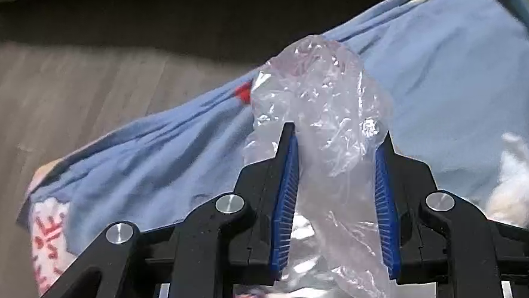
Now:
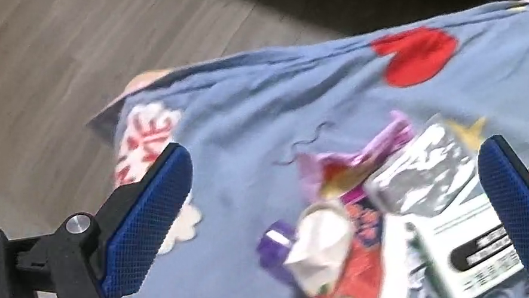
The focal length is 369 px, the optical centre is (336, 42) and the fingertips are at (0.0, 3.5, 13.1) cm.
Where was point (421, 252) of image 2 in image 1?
out of view
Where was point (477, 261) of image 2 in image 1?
out of view
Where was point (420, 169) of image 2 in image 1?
[301, 237]
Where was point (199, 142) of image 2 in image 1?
[86, 236]
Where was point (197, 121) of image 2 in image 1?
[81, 214]
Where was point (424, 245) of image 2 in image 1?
out of view
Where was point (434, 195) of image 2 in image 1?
[324, 264]
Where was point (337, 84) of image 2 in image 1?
[206, 147]
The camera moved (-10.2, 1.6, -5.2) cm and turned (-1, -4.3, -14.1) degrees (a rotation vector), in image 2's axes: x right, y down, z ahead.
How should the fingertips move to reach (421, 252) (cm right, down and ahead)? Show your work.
Match in image 1: out of view, so can't triangulate
Depth ≈ 23.2 cm
Right of the camera ≈ 6.1 cm
Down from the camera ≈ 15.3 cm
Offset = (right, down, depth) - fingertips = (6.1, 15.3, 23.2) - (0.0, 3.5, 13.1) = (6.1, 11.8, 10.1) cm
Between the fingers? no
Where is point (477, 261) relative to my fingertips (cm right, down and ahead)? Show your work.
Match in image 1: out of view, so can't triangulate
Depth ≈ 21.5 cm
Right of the camera ≈ 10.0 cm
Down from the camera ≈ 15.5 cm
Offset = (right, down, depth) - fingertips = (10.0, 15.5, 21.5) - (0.0, 3.5, 13.1) = (10.0, 12.0, 8.4) cm
Between the fingers? no
